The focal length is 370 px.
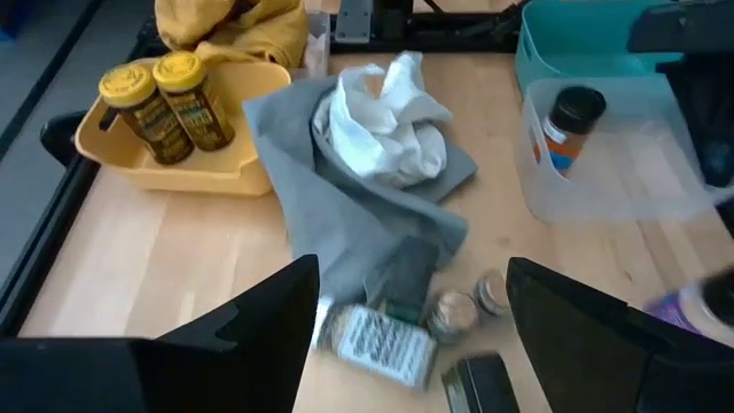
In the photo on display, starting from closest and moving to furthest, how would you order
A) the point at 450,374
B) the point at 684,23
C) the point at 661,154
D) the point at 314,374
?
1. the point at 684,23
2. the point at 450,374
3. the point at 314,374
4. the point at 661,154

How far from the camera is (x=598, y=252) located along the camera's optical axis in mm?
379

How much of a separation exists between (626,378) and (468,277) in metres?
0.32

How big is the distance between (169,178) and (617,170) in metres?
0.50

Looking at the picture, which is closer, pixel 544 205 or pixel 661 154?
pixel 544 205

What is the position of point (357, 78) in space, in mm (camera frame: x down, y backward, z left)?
(-113, -320, 11)

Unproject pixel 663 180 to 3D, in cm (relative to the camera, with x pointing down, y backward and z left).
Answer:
(-3.4, -42.2, -33.7)

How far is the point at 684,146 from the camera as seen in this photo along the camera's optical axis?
17.17 inches

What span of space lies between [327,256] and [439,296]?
0.11m

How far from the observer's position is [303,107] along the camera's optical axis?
0.34 meters

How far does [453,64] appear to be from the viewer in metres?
0.53

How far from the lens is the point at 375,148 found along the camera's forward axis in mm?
303

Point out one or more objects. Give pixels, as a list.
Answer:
- clear tub (642,185)

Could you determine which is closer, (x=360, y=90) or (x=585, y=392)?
(x=585, y=392)

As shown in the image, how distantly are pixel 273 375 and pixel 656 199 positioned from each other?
479 mm

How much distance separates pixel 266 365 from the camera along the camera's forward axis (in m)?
0.07

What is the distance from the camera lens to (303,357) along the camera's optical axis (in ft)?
0.30

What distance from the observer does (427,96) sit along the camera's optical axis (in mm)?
389
